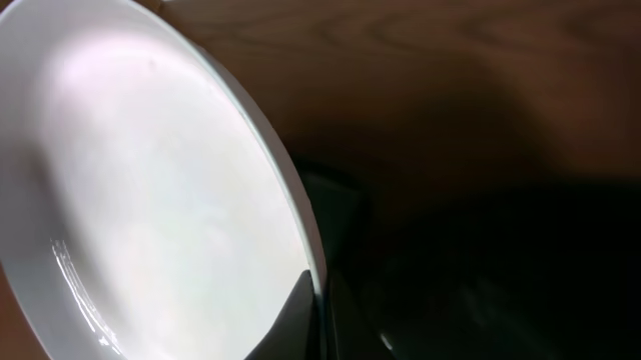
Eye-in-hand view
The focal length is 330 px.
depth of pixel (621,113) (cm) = 24.2
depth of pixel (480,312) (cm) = 23.2
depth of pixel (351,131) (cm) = 35.6
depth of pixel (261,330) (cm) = 11.2
